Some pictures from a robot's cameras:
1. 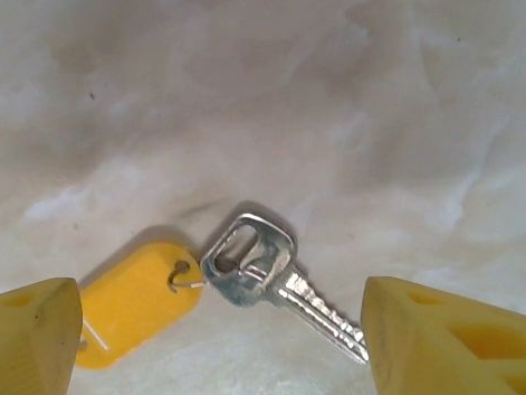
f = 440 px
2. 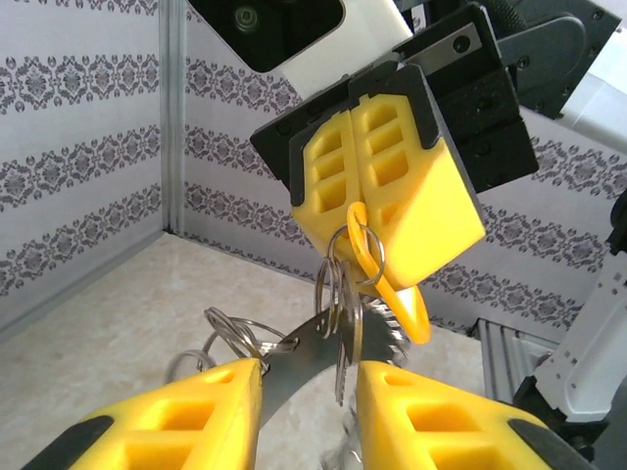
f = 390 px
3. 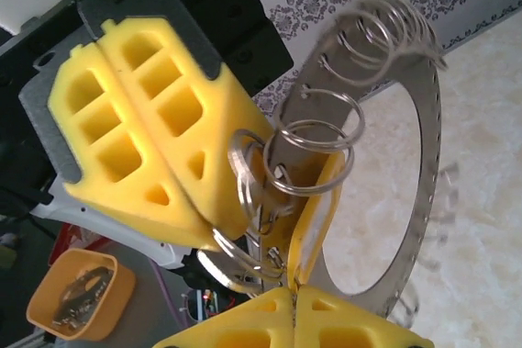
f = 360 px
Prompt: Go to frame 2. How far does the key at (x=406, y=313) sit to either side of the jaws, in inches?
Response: right 1.0

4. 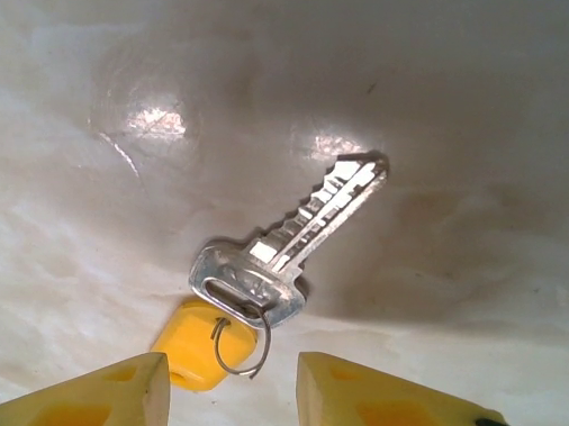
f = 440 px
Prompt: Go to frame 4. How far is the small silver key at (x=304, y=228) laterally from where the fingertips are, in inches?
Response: right 0.5

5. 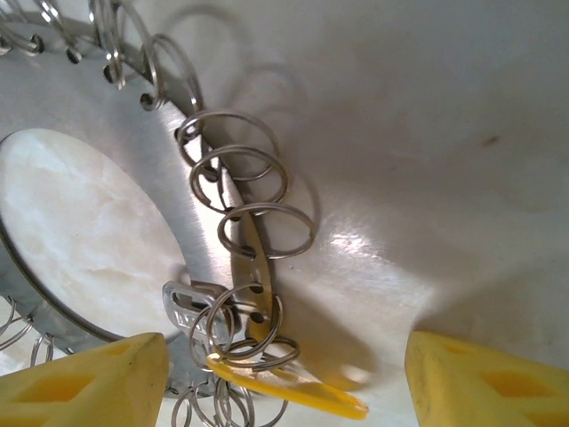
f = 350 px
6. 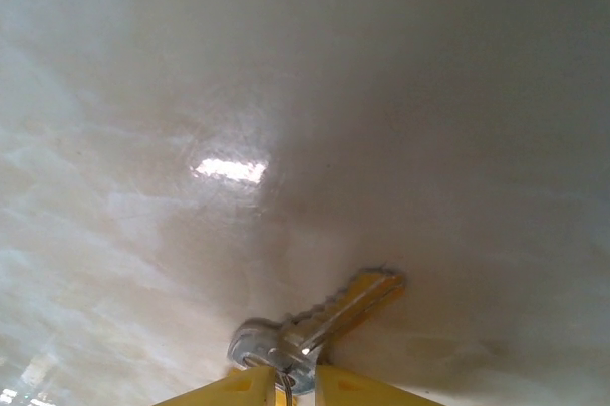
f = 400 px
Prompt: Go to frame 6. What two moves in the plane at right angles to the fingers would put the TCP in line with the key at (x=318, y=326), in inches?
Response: right 0.2 and up 0.7

